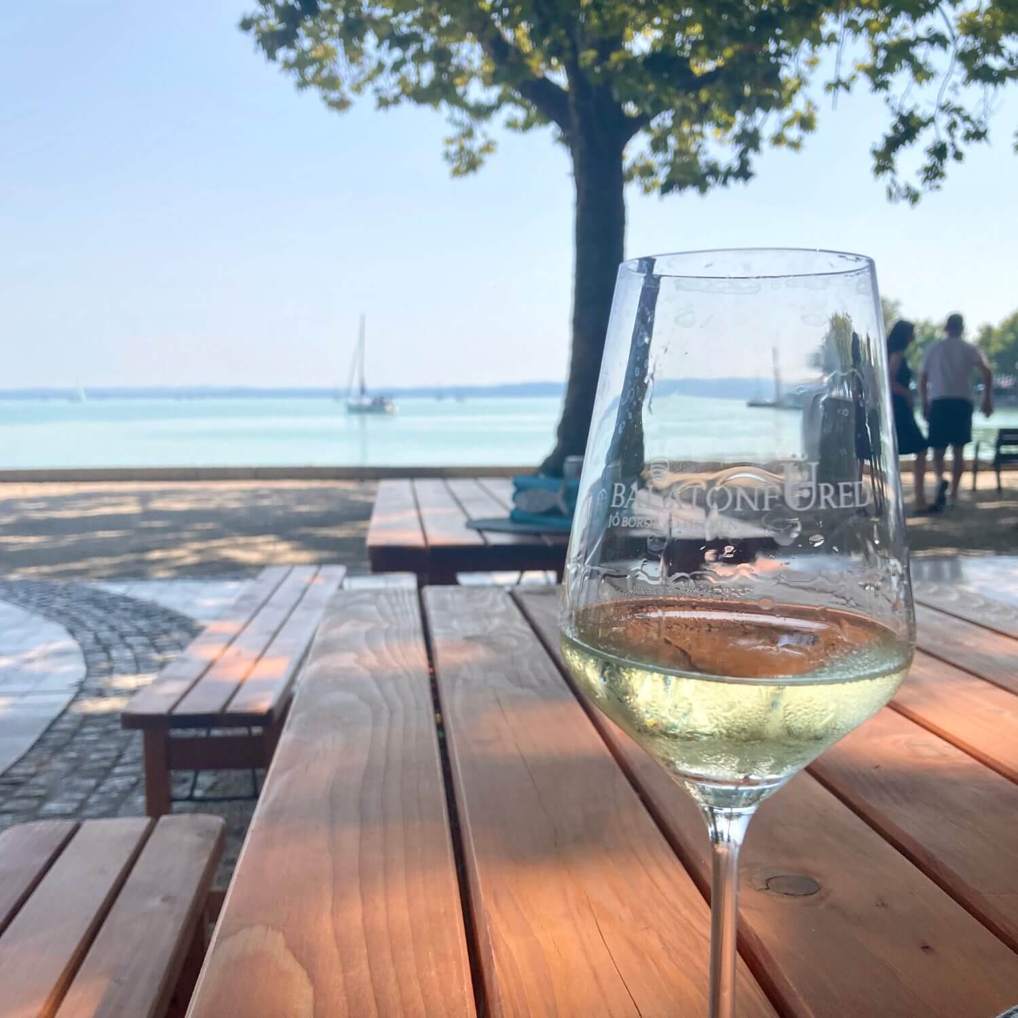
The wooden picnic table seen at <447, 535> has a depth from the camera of four hundred thirteen centimetres.
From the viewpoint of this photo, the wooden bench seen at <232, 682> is three hundred fifty-five centimetres away.
